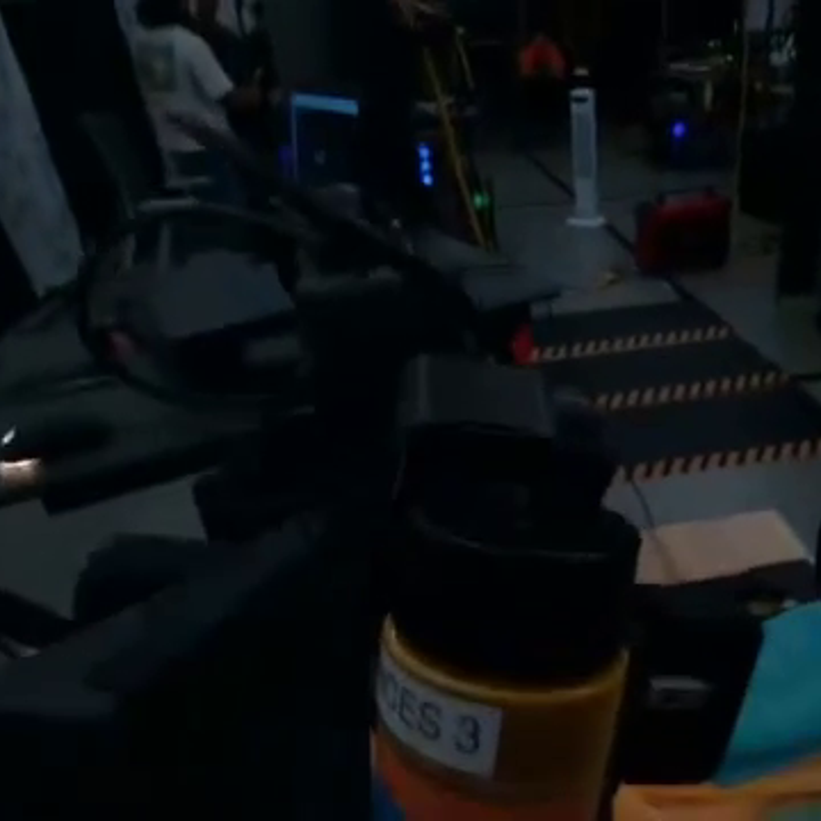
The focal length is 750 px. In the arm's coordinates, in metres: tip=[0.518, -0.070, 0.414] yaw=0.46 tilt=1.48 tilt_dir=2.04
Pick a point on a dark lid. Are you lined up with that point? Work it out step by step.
Dark lid: pixel (511, 594)
Spot straight below the gripper: (601, 704)
Gap right in the picture ≈ -0.014 m
Gap up in the picture ≈ 0.006 m
Picture right, in the arm's axes = (cos(yaw), sin(yaw)) = (cos(0.46), sin(0.46)) = (0.896, 0.444)
Picture up, in the arm's axes = (-sin(yaw), cos(yaw)) = (-0.444, 0.896)
Move = gap right × picture right + gap up × picture up = -0.014 × (0.896, 0.444) + 0.006 × (-0.444, 0.896) = (-0.015, -0.001) m
New position = tip + move = (0.518, -0.070) + (-0.015, -0.001) = (0.503, -0.071) m
Distance to move = √((-0.015)² + (-0.001)²) = 0.015 m
Lined up (within 0.02 m)? 0.015 < 0.02, so yes
